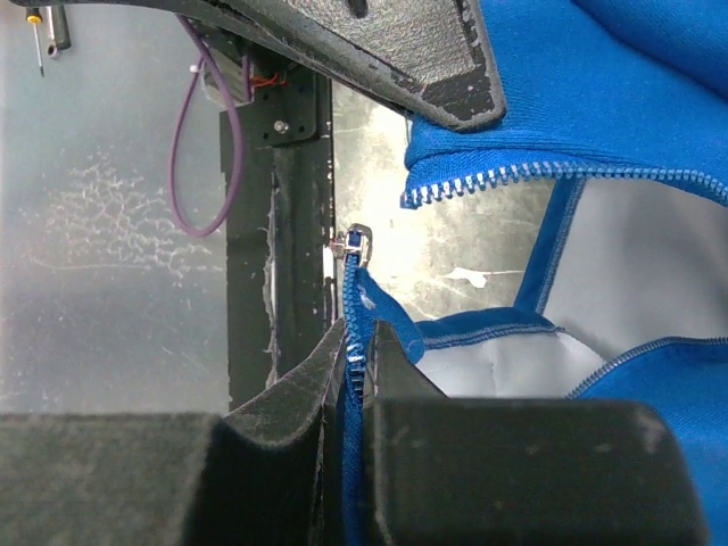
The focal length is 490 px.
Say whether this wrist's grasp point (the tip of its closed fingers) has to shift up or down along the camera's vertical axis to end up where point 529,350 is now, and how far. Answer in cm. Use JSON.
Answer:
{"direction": "down", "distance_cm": 3.2}

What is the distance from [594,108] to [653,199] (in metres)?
0.282

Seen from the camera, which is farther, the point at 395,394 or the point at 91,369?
the point at 91,369

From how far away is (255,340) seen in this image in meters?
0.481

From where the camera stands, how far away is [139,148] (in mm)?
562

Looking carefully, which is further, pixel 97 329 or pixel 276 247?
pixel 97 329

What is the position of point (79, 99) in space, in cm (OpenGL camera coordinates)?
(-34.5, 21.0, -60.7)

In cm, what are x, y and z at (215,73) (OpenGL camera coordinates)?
(-15.5, 20.9, -51.9)

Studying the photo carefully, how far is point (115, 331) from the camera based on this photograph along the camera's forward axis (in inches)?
21.80

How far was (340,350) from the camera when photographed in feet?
0.371

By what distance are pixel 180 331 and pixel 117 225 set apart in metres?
0.151

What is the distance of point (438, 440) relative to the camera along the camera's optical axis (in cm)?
3.2

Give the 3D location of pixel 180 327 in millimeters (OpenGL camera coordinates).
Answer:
(-190, -56, -520)

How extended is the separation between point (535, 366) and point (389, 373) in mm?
239

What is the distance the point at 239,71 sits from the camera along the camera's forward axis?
1.646ft

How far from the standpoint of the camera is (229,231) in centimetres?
50.3

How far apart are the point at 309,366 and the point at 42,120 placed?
0.690m

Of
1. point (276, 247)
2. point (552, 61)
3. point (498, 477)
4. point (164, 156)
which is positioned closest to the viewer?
point (498, 477)

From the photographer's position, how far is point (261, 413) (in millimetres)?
79

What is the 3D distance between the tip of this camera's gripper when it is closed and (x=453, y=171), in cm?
6.0

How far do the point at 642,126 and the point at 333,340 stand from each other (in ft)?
0.324

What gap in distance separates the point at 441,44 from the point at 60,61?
68.9cm

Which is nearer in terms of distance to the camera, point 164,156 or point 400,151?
point 400,151

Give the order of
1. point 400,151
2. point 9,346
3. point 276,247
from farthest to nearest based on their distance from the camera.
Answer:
point 9,346
point 276,247
point 400,151

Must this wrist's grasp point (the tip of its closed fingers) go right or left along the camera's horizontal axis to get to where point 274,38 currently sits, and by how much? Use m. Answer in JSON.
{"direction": "left", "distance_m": 0.021}

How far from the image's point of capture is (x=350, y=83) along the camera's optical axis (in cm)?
11.2

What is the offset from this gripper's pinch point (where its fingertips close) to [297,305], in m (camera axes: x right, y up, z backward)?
(-0.063, -0.013, -0.321)
